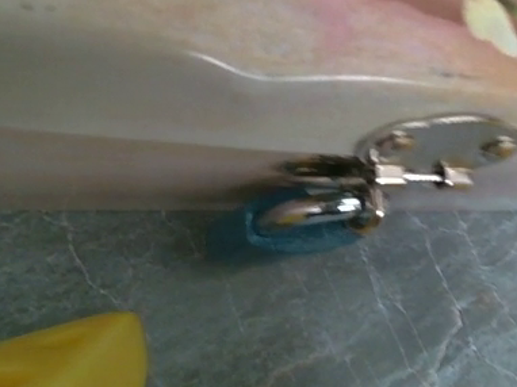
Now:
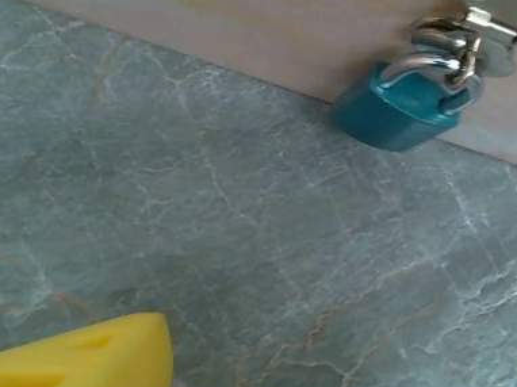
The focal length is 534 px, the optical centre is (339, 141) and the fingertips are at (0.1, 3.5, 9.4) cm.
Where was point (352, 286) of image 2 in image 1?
[236, 385]
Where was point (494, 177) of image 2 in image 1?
[413, 254]
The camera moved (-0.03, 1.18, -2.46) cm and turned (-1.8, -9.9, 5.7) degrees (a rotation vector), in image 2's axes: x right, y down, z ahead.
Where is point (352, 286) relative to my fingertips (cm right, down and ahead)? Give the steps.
In image 1: (236, 385)
Lens distortion: small
Corrected for the turn = (236, 385) rotated by (1.8, 9.9, -5.7) degrees = (353, 366)
Parallax in y = 366 - 286 = 80 px
Pixels from centre = 366 - 141 = 225 px
Depth = (focal length * move down - pixels from centre * move ahead) / parallax = (534 * 1.18 - 225 * (-2.46)) / 80 = (630.12 - (-553.5)) / 80 = 1183.62 / 80 = 14.8 cm
Right of the camera = (x - centre x) * depth / focal length = (352 - 339) * 14.8 / 534 = 0.4 cm
Down from the camera = (y - centre y) * depth / focal length = (286 - 141) * 14.8 / 534 = 4.0 cm
From the fingertips = (right, down, depth) - fingertips = (0.4, 4.0, 14.8) - (0.1, 3.5, 9.4) = (0.3, 0.5, 5.4) cm
Between the fingers? no
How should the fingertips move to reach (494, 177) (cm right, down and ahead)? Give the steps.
In image 1: (413, 254)
Lens distortion: small
Corrected for the turn = (413, 254) rotated by (1.8, 9.9, -5.7) degrees = (520, 228)
Parallax in y = 228 - 177 = 51 px
Pixels from centre = 228 - 141 = 87 px
Depth = (focal length * move down - pixels from centre * move ahead) / parallax = (534 * 1.18 - 87 * (-2.46)) / 51 = (630.12 - (-214.02)) / 51 = 844.14 / 51 = 16.6 cm
Right of the camera = (x - centre x) * depth / focal length = (494 - 339) * 16.6 / 534 = 4.8 cm
Down from the camera = (y - centre y) * depth / focal length = (177 - 141) * 16.6 / 534 = 1.1 cm
From the fingertips = (right, down, depth) - fingertips = (4.8, 1.1, 16.6) - (0.1, 3.5, 9.4) = (4.7, -2.4, 7.2) cm
Between the fingers? no
